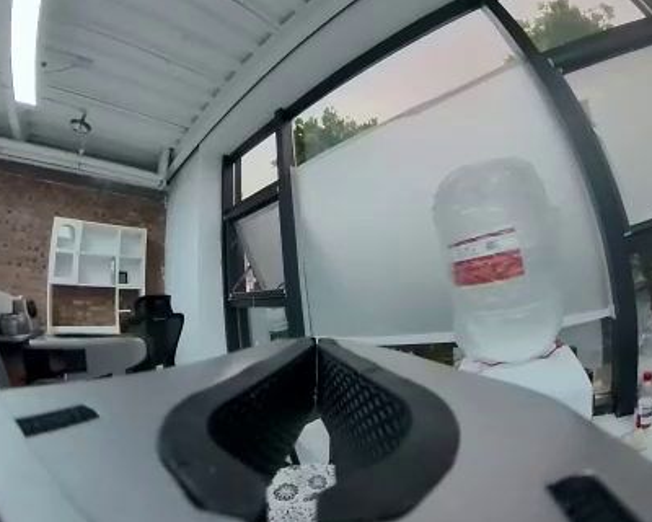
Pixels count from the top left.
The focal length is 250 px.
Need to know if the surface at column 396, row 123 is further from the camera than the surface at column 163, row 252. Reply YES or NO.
NO
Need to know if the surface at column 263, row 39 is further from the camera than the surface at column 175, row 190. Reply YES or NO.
NO
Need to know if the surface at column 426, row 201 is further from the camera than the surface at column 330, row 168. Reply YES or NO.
NO
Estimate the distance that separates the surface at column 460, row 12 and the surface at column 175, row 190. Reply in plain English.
Roughly 3.31 m in a straight line.
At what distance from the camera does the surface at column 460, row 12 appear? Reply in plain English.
Close to 0.90 m.
